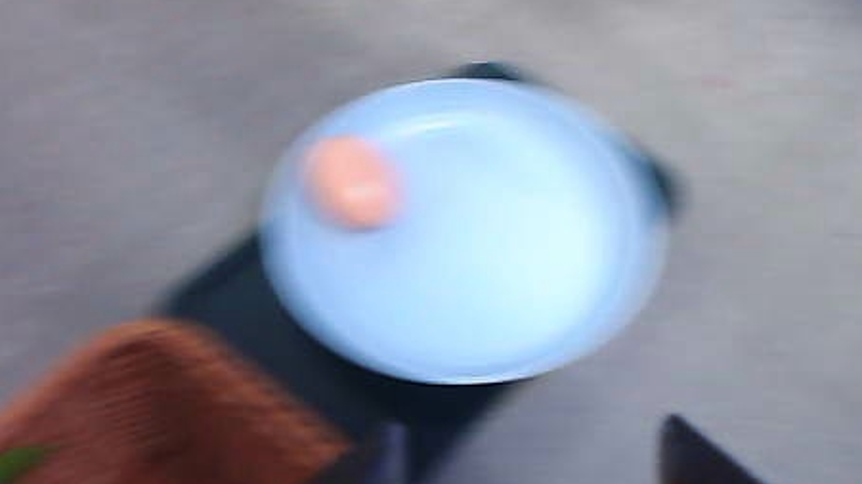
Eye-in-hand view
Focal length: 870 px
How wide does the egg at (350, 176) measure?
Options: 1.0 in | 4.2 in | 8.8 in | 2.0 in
2.0 in
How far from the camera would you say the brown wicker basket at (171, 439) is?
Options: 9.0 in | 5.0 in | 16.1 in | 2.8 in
16.1 in
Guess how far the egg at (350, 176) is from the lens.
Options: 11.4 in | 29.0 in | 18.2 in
18.2 in
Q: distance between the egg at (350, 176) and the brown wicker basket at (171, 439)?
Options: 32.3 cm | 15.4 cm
15.4 cm
